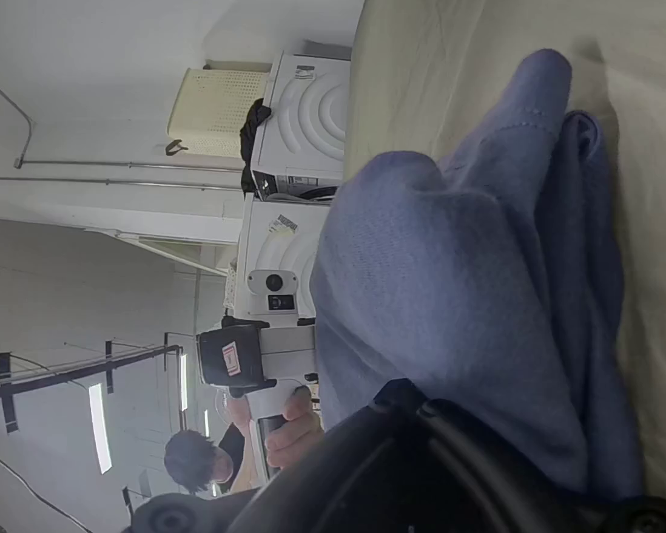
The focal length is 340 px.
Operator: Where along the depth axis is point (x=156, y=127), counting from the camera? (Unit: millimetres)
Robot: I'd estimate 2105mm.
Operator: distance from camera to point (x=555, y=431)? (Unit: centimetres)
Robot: About 6.6cm.
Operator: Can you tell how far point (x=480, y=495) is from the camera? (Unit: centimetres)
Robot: Close to 5.8cm.
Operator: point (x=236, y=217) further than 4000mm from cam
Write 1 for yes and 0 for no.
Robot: 0
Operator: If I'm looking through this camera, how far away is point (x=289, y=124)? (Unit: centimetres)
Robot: It's 121.8cm away.
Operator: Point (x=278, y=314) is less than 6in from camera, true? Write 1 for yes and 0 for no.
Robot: 0
